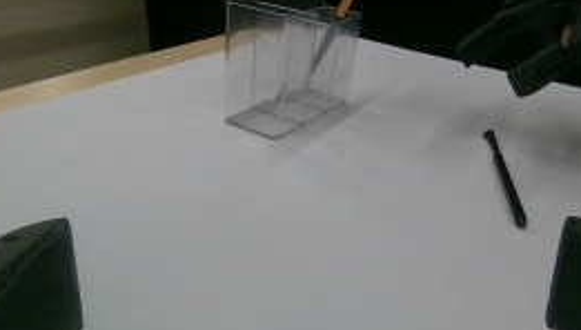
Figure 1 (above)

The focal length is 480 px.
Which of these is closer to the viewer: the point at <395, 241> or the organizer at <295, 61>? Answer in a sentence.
The nearer to the camera, of the point at <395, 241> and the organizer at <295, 61>, is the point at <395, 241>.

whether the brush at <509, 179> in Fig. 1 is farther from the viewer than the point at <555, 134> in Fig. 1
no

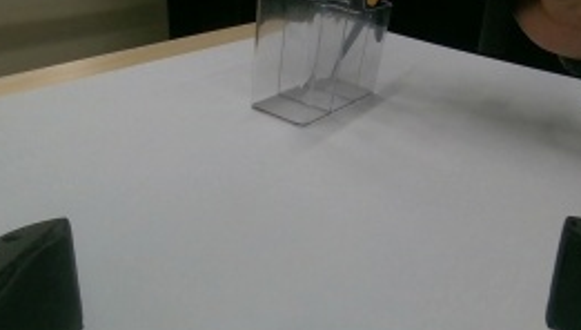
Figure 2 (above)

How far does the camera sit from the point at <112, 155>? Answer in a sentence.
The scene depth at the point at <112, 155> is 32.9 centimeters.

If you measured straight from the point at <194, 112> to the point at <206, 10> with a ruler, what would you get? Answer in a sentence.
In the real scene, the point at <194, 112> and the point at <206, 10> are separated by 106.5 centimeters, point to point.

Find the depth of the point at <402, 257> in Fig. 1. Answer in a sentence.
The point at <402, 257> in Fig. 1 lies at roughly 28.4 centimeters from the camera.

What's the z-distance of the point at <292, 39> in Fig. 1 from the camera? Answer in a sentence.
By my estimate, the point at <292, 39> in Fig. 1 is 37.5 centimeters from the camera.

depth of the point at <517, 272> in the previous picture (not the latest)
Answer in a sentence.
From the lens, the point at <517, 272> in the previous picture (not the latest) is about 28.2 centimeters away.

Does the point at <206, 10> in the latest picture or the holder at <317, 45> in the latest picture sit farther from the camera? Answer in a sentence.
Of the point at <206, 10> in the latest picture and the holder at <317, 45> in the latest picture, the more distant from the viewpoint is the point at <206, 10> in the latest picture.

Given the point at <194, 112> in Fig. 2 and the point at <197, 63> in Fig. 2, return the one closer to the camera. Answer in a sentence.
Of the point at <194, 112> in Fig. 2 and the point at <197, 63> in Fig. 2, the camera is closer to the point at <194, 112> in Fig. 2.

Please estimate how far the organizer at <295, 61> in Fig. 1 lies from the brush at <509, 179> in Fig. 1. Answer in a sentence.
distance from the organizer at <295, 61> in Fig. 1 to the brush at <509, 179> in Fig. 1 is roughly 18.5 centimeters

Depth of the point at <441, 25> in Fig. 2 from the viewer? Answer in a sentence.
In camera coordinates, the point at <441, 25> in Fig. 2 has a depth of 94.7 centimeters.

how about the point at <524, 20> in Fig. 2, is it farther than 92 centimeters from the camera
no

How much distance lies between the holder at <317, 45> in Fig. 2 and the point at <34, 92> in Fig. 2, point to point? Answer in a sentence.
Measured point to point, the holder at <317, 45> in Fig. 2 and the point at <34, 92> in Fig. 2 are 24.0 centimeters apart.

